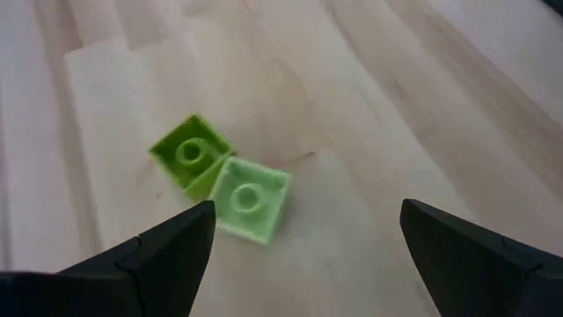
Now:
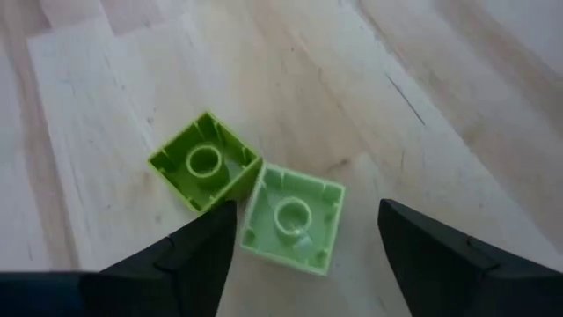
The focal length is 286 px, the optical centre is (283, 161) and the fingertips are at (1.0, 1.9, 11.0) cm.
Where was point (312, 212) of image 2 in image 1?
[262, 194]
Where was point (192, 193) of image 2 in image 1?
[182, 176]
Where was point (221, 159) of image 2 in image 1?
[205, 150]
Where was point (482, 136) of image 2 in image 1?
[434, 134]
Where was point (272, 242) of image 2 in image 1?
[233, 217]
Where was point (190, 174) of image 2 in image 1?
[179, 162]
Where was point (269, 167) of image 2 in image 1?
[231, 160]
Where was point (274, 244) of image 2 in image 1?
[234, 218]
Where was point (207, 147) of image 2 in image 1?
[192, 141]
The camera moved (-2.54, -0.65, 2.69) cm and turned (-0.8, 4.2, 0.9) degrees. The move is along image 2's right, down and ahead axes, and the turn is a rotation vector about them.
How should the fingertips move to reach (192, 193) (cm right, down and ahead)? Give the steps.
Match in image 1: (182, 176)
Lens distortion: small
Corrected for the turn = (182, 176) rotated by (0.8, -4.2, -0.9) degrees = (158, 174)
Parallax in x = 158 − 192 = -34 px
Pixels from centre = 158 − 283 = -125 px
Depth = (focal length × move right − pixels from centre × move ahead) ÷ parallax = (286 × (-2.54) − (-125) × 2.69) ÷ (-34) = (-726.44 − (-336.25)) ÷ (-34) = -390.19 ÷ (-34) = 11.5 cm
Right of the camera = (x − centre x) × depth ÷ focal length = (192 − 283) × 11.5 ÷ 286 = -3.7 cm
Down from the camera = (y − centre y) × depth ÷ focal length = (193 − 161) × 11.5 ÷ 286 = 1.3 cm
From the fingertips = (right, down, depth) − fingertips = (-3.7, 1.3, 11.5) − (1.0, 1.9, 11.0) = (-4.7, -0.6, 0.5) cm
Between the fingers? maybe
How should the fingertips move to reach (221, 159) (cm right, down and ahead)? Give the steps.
Match in image 1: (205, 150)
Lens distortion: small
Corrected for the turn = (205, 150) rotated by (0.8, -4.2, -0.9) degrees = (182, 147)
Parallax in x = 182 − 221 = -39 px
Pixels from centre = 182 − 283 = -101 px
Depth = (focal length × move right − pixels from centre × move ahead) ÷ parallax = (286 × (-2.54) − (-101) × 2.69) ÷ (-39) = (-726.44 − (-271.69)) ÷ (-39) = -454.75 ÷ (-39) = 11.7 cm
Right of the camera = (x − centre x) × depth ÷ focal length = (221 − 283) × 11.7 ÷ 286 = -2.5 cm
Down from the camera = (y − centre y) × depth ÷ focal length = (159 − 161) × 11.7 ÷ 286 = -0.1 cm
From the fingertips = (right, down, depth) − fingertips = (-2.5, -0.1, 11.7) − (1.0, 1.9, 11.0) = (-3.5, -2.0, 0.7) cm
Between the fingers? maybe
